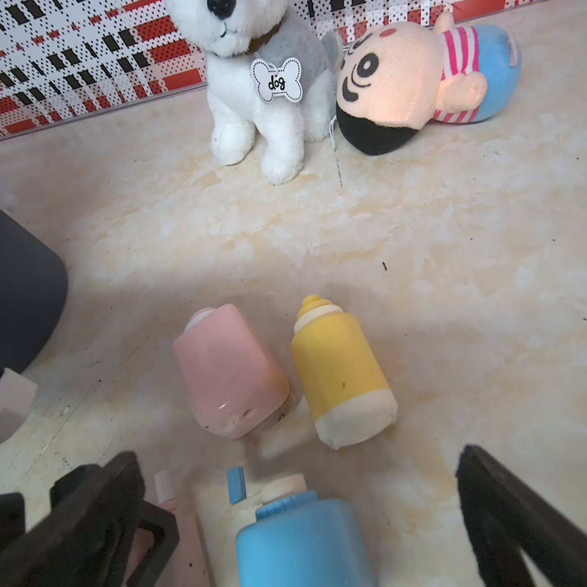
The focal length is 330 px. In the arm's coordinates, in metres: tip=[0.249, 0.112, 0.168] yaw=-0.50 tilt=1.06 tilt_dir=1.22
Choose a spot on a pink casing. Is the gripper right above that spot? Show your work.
Pink casing: pixel (235, 380)
Spot straight below the gripper: (344, 496)
Error right in the picture ≈ -0.061 m
Error up in the picture ≈ 0.058 m
Picture right, in the arm's axes = (cos(yaw), sin(yaw)) = (cos(-0.50), sin(-0.50)) = (0.878, -0.479)
Picture up, in the arm's axes = (-sin(yaw), cos(yaw)) = (0.479, 0.878)
Move = error right · picture right + error up · picture up = -0.061 · (0.878, -0.479) + 0.058 · (0.479, 0.878) = (-0.026, 0.080) m
Target = tip + move = (0.249, 0.112) + (-0.026, 0.080) = (0.223, 0.192) m
Length of the move = √((-0.026)² + 0.080²) = 0.084 m
Lined up (within 0.02 m)? 0.084 ≥ 0.02, so no
